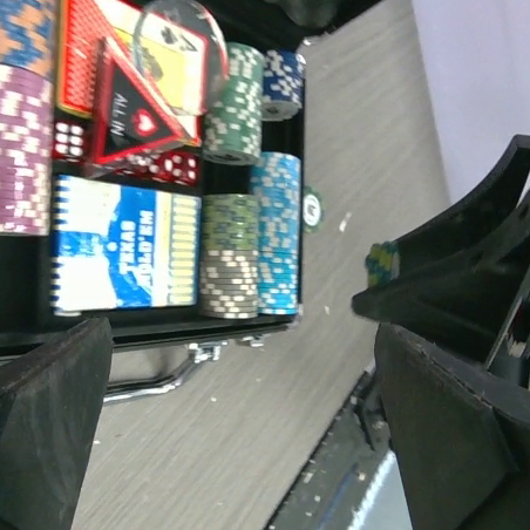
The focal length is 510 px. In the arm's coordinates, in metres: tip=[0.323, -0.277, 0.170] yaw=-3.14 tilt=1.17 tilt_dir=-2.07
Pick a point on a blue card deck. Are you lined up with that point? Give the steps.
Blue card deck: pixel (127, 246)
Going straight down, the gripper lands at: (35, 315)
Offset right in the image: about 0.047 m
Offset up in the image: about 0.034 m
Image right, in the arm's axes = (cos(yaw), sin(yaw)) = (cos(-3.14), sin(-3.14)) = (-1.000, -0.002)
Image up, in the arm's axes = (-sin(yaw), cos(yaw)) = (0.002, -1.000)
Move = offset right * image right + offset up * image up = 0.047 * (-1.000, -0.002) + 0.034 * (0.002, -1.000) = (-0.047, -0.034) m
New position = tip + move = (0.323, -0.277) + (-0.047, -0.034) = (0.276, -0.311) m
Length of the move = sqrt((-0.047)^2 + (-0.034)^2) = 0.058 m
Lined up (within 0.02 m)? 0.058 >= 0.02, so no
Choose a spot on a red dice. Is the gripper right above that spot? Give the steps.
Red dice: pixel (69, 140)
Going straight down, the gripper lands at: (35, 315)
Offset right in the image: about 0.011 m
Offset up in the image: about 0.083 m
Image right, in the arm's axes = (cos(yaw), sin(yaw)) = (cos(-3.14), sin(-3.14)) = (-1.000, -0.002)
Image up, in the arm's axes = (-sin(yaw), cos(yaw)) = (0.002, -1.000)
Move = offset right * image right + offset up * image up = 0.011 * (-1.000, -0.002) + 0.083 * (0.002, -1.000) = (-0.011, -0.083) m
New position = tip + move = (0.323, -0.277) + (-0.011, -0.083) = (0.312, -0.360) m
Length of the move = sqrt((-0.011)^2 + (-0.083)^2) = 0.084 m
Lined up (within 0.02 m)? 0.084 >= 0.02, so no
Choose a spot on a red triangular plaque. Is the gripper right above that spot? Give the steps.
Red triangular plaque: pixel (133, 116)
Going straight down, the gripper lands at: (35, 315)
Offset right in the image: about 0.041 m
Offset up in the image: about 0.100 m
Image right, in the arm's axes = (cos(yaw), sin(yaw)) = (cos(-3.14), sin(-3.14)) = (-1.000, -0.002)
Image up, in the arm's axes = (-sin(yaw), cos(yaw)) = (0.002, -1.000)
Move = offset right * image right + offset up * image up = 0.041 * (-1.000, -0.002) + 0.100 * (0.002, -1.000) = (-0.041, -0.100) m
New position = tip + move = (0.323, -0.277) + (-0.041, -0.100) = (0.282, -0.377) m
Length of the move = sqrt((-0.041)^2 + (-0.100)^2) = 0.108 m
Lined up (within 0.02 m)? 0.108 >= 0.02, so no
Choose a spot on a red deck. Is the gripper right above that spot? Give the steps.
Red deck: pixel (76, 52)
Going straight down, the gripper lands at: (35, 315)
Offset right in the image: about 0.012 m
Offset up in the image: about 0.126 m
Image right, in the arm's axes = (cos(yaw), sin(yaw)) = (cos(-3.14), sin(-3.14)) = (-1.000, -0.002)
Image up, in the arm's axes = (-sin(yaw), cos(yaw)) = (0.002, -1.000)
Move = offset right * image right + offset up * image up = 0.012 * (-1.000, -0.002) + 0.126 * (0.002, -1.000) = (-0.012, -0.126) m
New position = tip + move = (0.323, -0.277) + (-0.012, -0.126) = (0.311, -0.403) m
Length of the move = sqrt((-0.012)^2 + (-0.126)^2) = 0.127 m
Lined up (within 0.02 m)? 0.127 >= 0.02, so no
